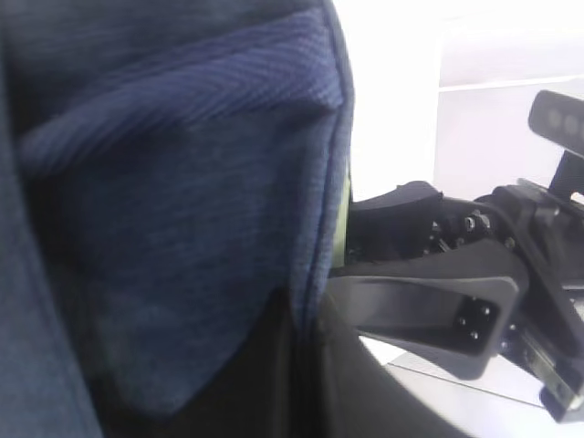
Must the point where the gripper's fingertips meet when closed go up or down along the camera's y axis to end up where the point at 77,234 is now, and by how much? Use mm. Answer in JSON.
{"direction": "up", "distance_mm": 25}

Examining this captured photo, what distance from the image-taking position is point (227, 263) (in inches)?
4.20

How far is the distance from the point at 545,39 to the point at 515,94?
0.857ft

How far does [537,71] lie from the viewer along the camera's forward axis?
1017 mm

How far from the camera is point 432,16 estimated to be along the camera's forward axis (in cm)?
69.7

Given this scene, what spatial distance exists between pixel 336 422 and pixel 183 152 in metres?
0.063

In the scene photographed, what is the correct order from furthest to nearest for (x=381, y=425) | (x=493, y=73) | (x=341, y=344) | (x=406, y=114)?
1. (x=493, y=73)
2. (x=406, y=114)
3. (x=341, y=344)
4. (x=381, y=425)

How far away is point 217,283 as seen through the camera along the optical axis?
10.8 centimetres

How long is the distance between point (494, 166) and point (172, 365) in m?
1.150

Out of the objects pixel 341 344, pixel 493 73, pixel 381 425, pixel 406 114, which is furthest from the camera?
pixel 493 73

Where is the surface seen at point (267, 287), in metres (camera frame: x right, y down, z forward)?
(-0.006, 0.020, 0.110)

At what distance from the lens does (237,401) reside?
0.070m

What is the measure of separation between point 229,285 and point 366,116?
463mm

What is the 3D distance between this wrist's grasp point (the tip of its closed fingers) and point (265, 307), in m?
0.020

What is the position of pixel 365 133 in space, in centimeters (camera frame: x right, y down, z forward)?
(8.9, -8.6, 54.2)

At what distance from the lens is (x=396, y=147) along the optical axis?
61.7 centimetres

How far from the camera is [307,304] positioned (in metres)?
0.106

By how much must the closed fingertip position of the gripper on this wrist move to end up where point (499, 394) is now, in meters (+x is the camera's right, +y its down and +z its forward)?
(0.460, 0.392, 0.889)

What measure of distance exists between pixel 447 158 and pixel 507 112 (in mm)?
178

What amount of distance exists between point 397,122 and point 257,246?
0.544 meters

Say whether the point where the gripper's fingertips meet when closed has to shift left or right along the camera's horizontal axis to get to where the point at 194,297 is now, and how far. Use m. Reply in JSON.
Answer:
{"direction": "left", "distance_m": 0.026}

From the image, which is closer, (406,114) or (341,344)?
(341,344)

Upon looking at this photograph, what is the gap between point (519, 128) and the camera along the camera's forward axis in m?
1.086

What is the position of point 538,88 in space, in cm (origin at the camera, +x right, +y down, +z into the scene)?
(58.0, -27.2, 106.5)

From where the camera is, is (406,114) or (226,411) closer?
(226,411)

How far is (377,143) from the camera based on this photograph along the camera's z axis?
22.35 inches

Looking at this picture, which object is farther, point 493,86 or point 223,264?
point 493,86
